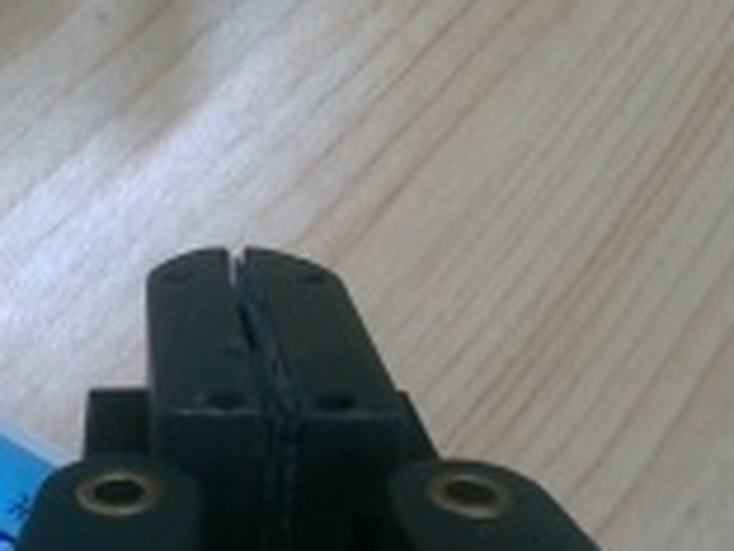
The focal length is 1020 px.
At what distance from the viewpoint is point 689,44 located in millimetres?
177

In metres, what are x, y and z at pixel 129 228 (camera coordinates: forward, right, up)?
(0.135, -0.032, 0.006)

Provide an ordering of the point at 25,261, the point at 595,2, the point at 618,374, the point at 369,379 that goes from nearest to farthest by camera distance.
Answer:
the point at 369,379 < the point at 25,261 < the point at 618,374 < the point at 595,2

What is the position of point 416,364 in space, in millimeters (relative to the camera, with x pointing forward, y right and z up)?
(140, 6, -12)

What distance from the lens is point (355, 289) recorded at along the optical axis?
0.142 meters

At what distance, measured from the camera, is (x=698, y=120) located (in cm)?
17.2

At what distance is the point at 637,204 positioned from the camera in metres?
0.162

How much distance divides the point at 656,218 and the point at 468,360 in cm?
3.9

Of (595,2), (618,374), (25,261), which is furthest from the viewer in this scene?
(595,2)

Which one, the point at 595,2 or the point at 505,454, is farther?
the point at 595,2

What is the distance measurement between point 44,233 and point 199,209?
2.2 centimetres

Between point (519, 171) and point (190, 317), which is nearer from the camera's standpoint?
point (190, 317)

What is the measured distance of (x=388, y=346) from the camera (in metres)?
0.140

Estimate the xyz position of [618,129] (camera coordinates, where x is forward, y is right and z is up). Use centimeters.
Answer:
(16.6, 3.7, 2.2)

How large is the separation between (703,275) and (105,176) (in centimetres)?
8.8

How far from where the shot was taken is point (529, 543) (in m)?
0.072

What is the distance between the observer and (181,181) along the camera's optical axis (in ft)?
0.461

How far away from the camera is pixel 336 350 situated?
0.091 meters

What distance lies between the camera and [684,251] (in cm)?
16.1

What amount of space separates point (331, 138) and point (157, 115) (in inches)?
0.99

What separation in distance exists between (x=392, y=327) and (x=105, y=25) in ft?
0.196

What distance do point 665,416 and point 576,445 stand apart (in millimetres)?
15
